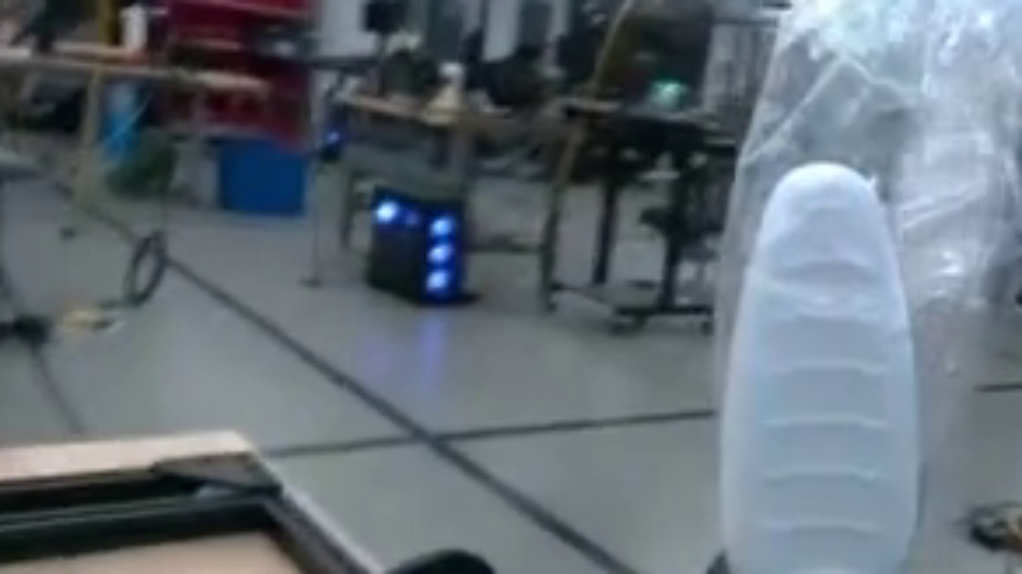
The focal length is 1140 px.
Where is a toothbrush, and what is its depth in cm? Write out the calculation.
Location: (824, 379)
Edges: (729, 560), (904, 560)
Size in pixels = 904 - 729 = 175 px
Actual size ≈ 1.3 cm
Depth = focal length × actual size / size in pixels = 1140 × 1.3 / 175 = 8.5 cm
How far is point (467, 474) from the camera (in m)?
3.20
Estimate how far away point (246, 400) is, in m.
3.49
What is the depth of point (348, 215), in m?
5.75
